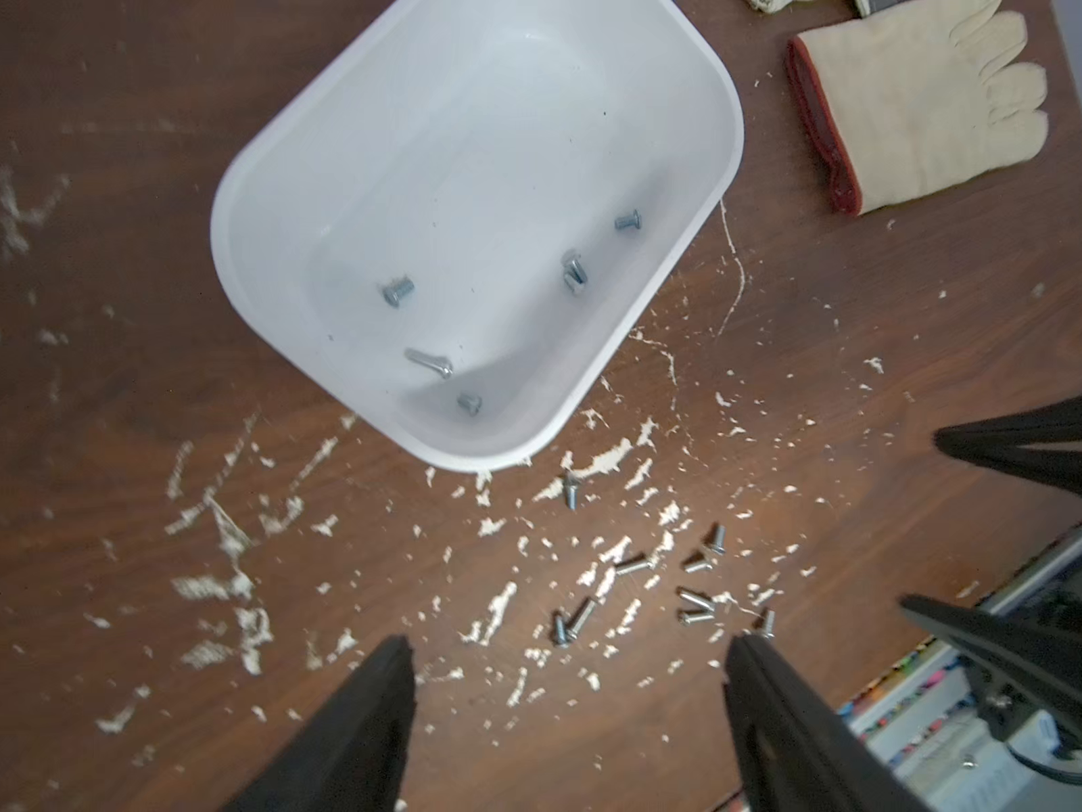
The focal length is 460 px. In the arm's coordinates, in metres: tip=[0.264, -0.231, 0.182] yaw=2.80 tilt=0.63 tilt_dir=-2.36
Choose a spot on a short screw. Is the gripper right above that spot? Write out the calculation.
Short screw: pixel (435, 362)
Spot straight below the gripper: (475, 524)
Gap right in the image ≈ -0.023 m
Gap up in the image ≈ 0.084 m
Image right, in the arm's axes = (cos(yaw), sin(yaw)) = (cos(2.80), sin(2.80)) = (-0.942, 0.335)
Image up, in the arm's axes = (-sin(yaw), cos(yaw)) = (-0.335, -0.942)
Move = gap right × image right + gap up × image up = -0.023 × (-0.942, 0.335) + 0.084 × (-0.335, -0.942) = (-0.006, -0.087) m
Goal = tip + move = (0.264, -0.231) + (-0.006, -0.087) = (0.258, -0.318) m
Distance to move = √((-0.006)² + (-0.087)²) = 0.087 m
Lined up (within 0.02 m)? 0.087 ≥ 0.02, so no
